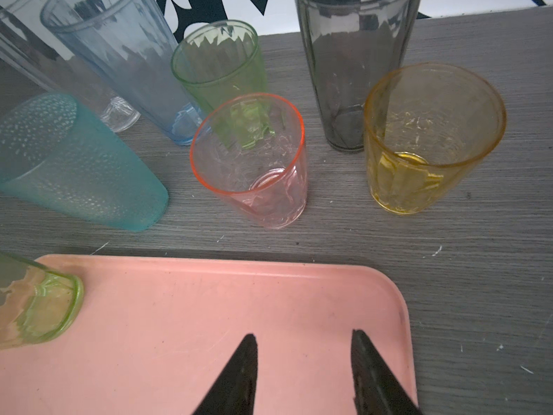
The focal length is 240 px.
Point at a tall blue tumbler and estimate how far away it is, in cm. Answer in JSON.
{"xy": [112, 27], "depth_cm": 18.0}
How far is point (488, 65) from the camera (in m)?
0.278
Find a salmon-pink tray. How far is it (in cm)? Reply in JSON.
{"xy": [166, 317], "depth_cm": 21.2}
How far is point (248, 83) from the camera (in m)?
0.212
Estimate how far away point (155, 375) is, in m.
0.194
